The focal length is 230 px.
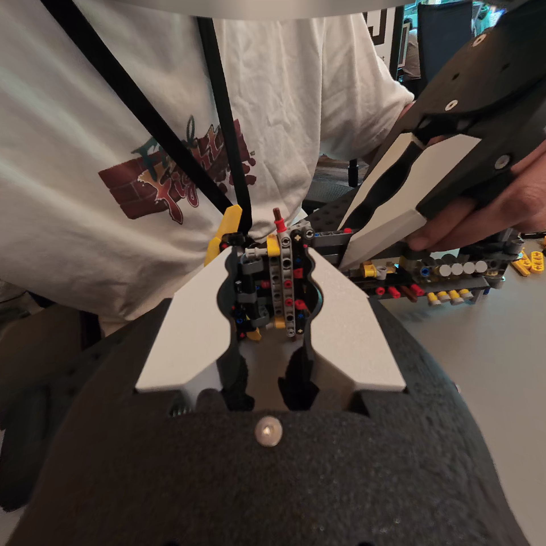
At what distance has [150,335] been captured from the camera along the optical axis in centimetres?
7.6

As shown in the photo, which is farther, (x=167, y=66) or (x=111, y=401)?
(x=167, y=66)

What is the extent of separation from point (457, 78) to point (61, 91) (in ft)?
0.827

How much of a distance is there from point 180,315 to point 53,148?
180 mm

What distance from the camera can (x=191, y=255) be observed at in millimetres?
276

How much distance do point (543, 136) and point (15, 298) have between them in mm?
2478

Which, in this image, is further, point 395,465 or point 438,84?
point 438,84

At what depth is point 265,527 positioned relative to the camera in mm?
38

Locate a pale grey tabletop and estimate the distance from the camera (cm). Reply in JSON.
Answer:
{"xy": [472, 369], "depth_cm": 15.9}

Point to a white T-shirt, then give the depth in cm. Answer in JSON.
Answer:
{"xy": [295, 97], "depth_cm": 27.4}

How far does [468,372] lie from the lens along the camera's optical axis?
0.159 metres

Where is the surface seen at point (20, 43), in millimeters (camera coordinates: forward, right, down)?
(137, -151, -138)

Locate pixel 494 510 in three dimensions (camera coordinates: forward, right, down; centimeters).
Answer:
(4.2, 4.1, 4.4)

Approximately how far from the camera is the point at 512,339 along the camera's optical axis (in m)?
0.170

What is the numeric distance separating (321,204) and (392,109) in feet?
0.610

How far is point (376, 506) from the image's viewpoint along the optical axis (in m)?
0.040

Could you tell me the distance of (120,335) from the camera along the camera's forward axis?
0.228 meters

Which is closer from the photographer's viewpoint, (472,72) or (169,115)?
(472,72)

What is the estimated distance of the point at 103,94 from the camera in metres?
0.168

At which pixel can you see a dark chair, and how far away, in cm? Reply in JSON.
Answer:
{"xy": [443, 38], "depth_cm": 100.0}
